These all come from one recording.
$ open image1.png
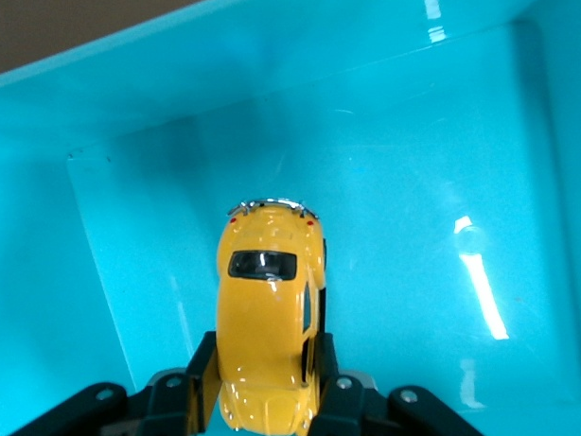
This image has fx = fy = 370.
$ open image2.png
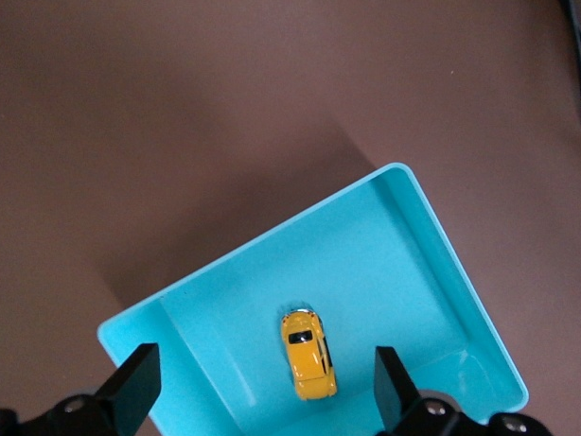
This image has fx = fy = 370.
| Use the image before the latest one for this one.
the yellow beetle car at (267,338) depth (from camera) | 13.9 centimeters |
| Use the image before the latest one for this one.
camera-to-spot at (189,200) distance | 24.2 centimeters |
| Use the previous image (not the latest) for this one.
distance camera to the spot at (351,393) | 11.0 centimeters |
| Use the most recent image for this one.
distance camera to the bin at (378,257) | 40.6 centimeters |
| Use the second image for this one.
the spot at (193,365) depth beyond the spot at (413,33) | 6.8 centimeters |
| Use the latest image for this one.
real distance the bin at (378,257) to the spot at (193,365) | 25.5 centimeters |
